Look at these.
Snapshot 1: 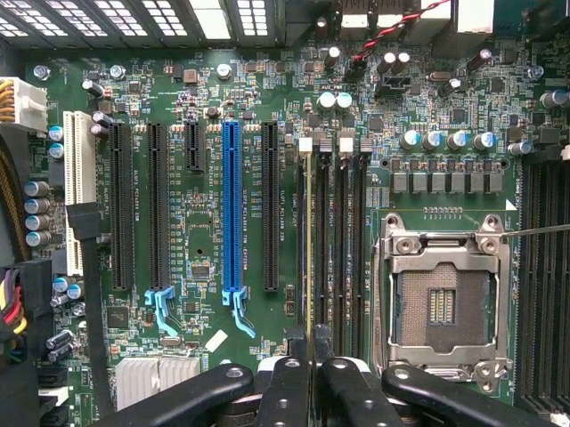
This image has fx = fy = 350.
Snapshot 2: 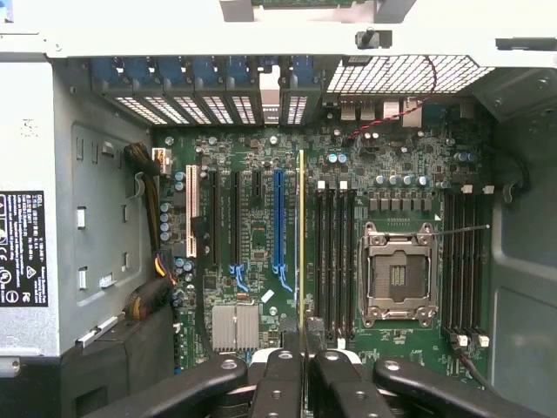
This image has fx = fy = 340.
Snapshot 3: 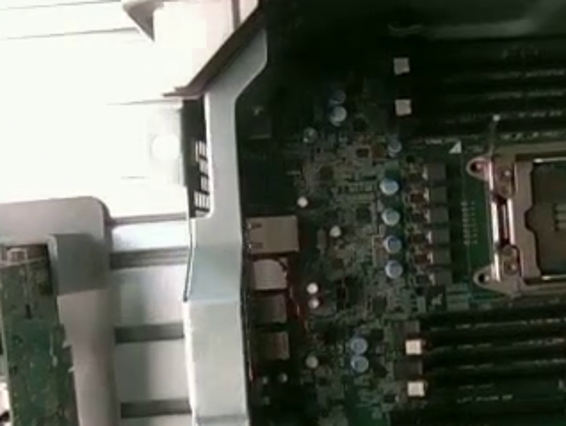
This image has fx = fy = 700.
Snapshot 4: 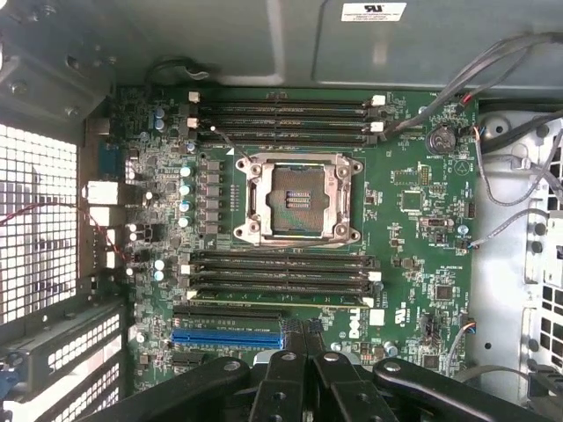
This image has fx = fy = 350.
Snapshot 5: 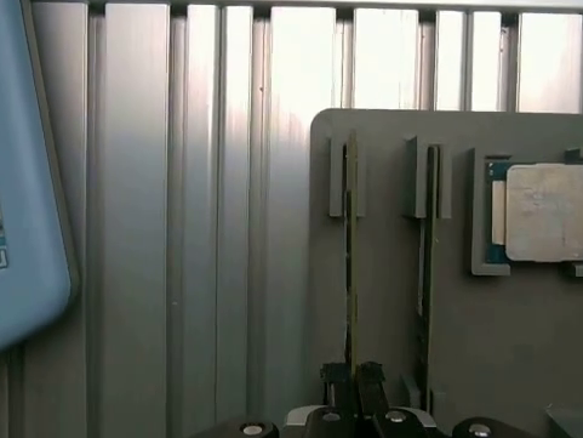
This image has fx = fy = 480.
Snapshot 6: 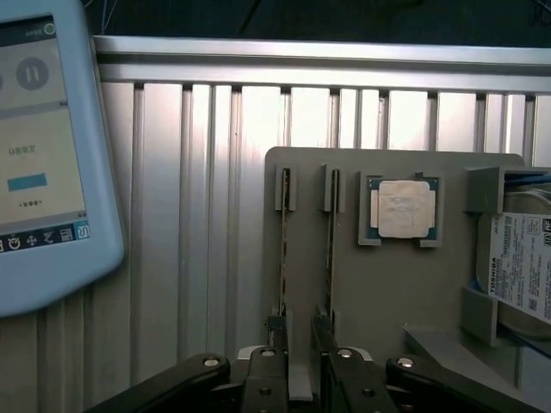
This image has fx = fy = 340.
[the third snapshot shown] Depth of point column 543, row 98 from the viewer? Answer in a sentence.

Point column 543, row 98 appears at a camera distance of 13.6 inches.

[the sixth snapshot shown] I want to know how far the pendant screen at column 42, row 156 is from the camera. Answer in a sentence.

The pendant screen at column 42, row 156 sits 9.7 inches from the camera.

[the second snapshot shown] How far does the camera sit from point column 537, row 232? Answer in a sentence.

Point column 537, row 232 sits 11.1 inches from the camera.

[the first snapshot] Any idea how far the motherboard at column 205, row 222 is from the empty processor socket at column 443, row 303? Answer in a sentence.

The 3D distance between the motherboard at column 205, row 222 and the empty processor socket at column 443, row 303 comes to 5.5 inches.

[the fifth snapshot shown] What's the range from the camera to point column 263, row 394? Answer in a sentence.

Along the camera's viewing axis, point column 263, row 394 is 9.3 inches out.

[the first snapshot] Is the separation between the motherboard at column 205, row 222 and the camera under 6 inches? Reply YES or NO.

NO

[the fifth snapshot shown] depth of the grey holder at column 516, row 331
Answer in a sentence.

The camera is separated from the grey holder at column 516, row 331 by 8.7 inches.

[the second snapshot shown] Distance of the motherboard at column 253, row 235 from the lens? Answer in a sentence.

Judging by eye, the motherboard at column 253, row 235 is 13.1 inches from the camera.

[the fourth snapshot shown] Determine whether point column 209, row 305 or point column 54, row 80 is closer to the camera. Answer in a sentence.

Comparing point column 209, row 305 with point column 54, row 80, the nearer to the camera is point column 54, row 80.

